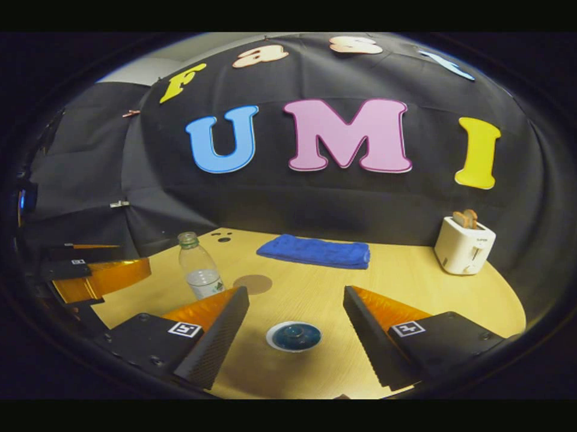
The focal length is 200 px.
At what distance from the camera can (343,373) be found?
0.20m

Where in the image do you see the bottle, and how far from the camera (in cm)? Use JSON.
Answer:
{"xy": [200, 266], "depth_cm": 27.4}

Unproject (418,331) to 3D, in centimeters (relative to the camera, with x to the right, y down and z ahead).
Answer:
(6.0, 5.8, 6.0)

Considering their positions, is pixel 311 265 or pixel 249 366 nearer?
pixel 249 366

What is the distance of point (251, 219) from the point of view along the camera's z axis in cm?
80.6

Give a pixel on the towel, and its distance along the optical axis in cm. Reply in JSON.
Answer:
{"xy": [313, 250], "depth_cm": 65.2}

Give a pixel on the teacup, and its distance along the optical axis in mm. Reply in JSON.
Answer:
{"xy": [293, 336], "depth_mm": 296}

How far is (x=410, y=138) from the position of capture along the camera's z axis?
0.47 meters

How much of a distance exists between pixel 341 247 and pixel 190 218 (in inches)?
28.71

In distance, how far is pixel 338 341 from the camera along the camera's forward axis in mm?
280

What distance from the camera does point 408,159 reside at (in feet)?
1.63

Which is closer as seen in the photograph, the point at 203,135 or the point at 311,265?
the point at 311,265

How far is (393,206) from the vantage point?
22.93 inches

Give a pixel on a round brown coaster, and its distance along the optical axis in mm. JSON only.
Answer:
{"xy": [252, 284], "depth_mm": 497}

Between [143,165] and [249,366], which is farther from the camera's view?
[143,165]

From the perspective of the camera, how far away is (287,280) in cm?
50.9

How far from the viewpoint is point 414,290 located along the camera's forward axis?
398mm

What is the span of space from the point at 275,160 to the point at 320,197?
0.20 meters

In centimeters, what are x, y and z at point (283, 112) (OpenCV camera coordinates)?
(-1.5, -38.5, 56.5)

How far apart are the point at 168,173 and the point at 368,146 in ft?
2.89

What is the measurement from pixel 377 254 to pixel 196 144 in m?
0.83
